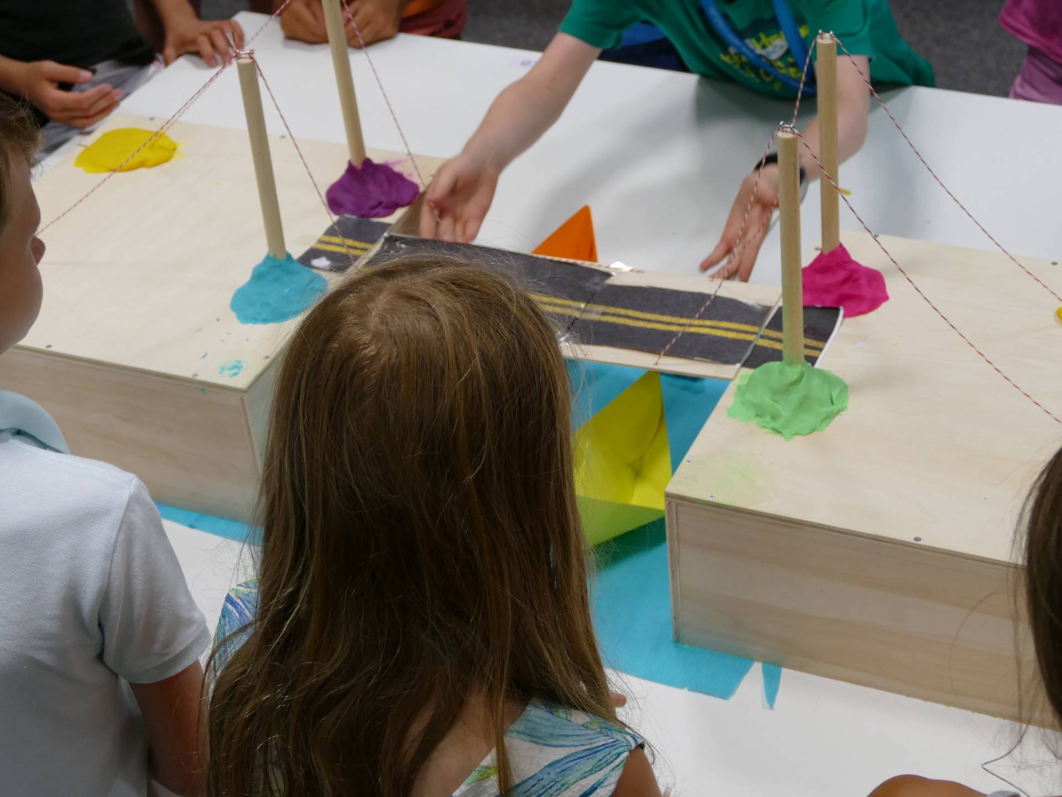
<question>Estimate, in the real 3D scene, the distance from the green modeling clay at (789, 398) to the wooden dowel tower at (791, 248).
1. 0.03 meters
2. 0.16 meters
3. 0.07 meters</question>
<answer>2</answer>
<question>How far is point (877, 617) located from point (866, 297)?
1. 0.18 meters
2. 0.09 meters
3. 0.35 meters</question>
<answer>3</answer>
<question>How much distance separates the camera from the wooden dowel tower at (791, 248)?
1. 2.29 meters
2. 1.08 meters
3. 3.34 meters
4. 1.57 meters</question>
<answer>4</answer>
